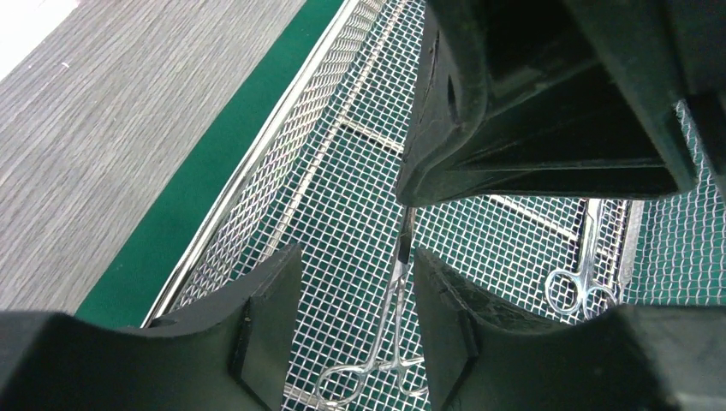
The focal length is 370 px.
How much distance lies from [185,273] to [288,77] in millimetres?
157

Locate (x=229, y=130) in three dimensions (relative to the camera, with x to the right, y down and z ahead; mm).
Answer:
(-82, -48, 227)

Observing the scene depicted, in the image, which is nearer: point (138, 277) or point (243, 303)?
point (243, 303)

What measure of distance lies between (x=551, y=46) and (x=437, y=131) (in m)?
0.032

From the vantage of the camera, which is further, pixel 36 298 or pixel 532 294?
pixel 532 294

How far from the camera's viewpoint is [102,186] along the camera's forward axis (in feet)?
0.668

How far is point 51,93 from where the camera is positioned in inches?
8.38

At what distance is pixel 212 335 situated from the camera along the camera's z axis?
6.0 cm

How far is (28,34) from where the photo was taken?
0.221 m

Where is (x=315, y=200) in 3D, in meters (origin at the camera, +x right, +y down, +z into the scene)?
(-0.028, -0.004, 0.221)

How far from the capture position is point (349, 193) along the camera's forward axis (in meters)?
0.227

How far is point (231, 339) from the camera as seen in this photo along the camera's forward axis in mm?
68

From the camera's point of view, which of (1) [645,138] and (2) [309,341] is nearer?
(1) [645,138]

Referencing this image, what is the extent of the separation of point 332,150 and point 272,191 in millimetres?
48

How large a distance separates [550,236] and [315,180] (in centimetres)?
15.9

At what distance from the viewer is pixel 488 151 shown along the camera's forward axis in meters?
0.094

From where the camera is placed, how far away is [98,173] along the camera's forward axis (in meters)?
0.205

